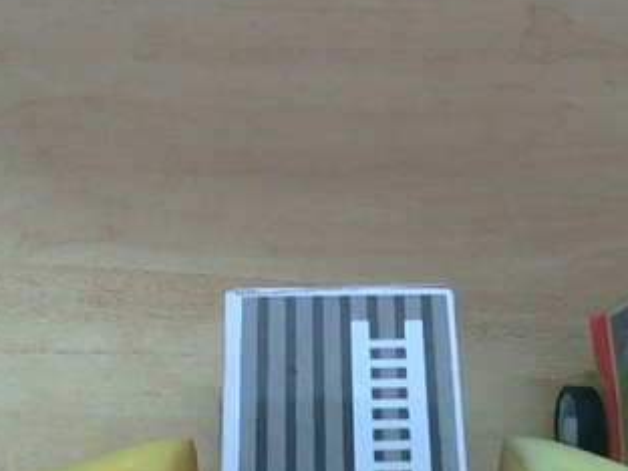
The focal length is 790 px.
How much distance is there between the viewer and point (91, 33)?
0.14m

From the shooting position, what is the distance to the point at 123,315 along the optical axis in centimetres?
12.5

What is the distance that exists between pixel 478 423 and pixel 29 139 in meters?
0.09

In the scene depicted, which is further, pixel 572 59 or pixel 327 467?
pixel 572 59

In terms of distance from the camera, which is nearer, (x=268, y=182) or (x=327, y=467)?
(x=327, y=467)

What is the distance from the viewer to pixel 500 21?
144mm

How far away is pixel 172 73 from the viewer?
14.0 centimetres

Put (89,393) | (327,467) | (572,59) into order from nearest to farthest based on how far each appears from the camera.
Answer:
(327,467) < (89,393) < (572,59)

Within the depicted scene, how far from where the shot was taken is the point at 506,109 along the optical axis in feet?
0.45

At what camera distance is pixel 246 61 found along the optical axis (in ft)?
0.46

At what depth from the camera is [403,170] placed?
0.13 metres

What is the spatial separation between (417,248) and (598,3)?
0.06 meters

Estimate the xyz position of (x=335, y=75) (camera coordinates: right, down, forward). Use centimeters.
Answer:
(0.4, -2.9, 14.0)

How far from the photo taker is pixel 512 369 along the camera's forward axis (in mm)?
123

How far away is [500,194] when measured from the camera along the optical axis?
0.435 feet

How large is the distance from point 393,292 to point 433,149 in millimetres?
51

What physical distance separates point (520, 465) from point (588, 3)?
9.7cm

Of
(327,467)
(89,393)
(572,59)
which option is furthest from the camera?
(572,59)

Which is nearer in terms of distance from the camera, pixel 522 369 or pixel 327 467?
pixel 327 467

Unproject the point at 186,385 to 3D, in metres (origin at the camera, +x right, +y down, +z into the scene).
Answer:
(-0.019, 0.023, 0.122)

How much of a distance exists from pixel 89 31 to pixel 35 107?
1.8 cm

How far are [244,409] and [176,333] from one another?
42 millimetres

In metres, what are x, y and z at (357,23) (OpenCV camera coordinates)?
(0.008, -0.039, 0.144)
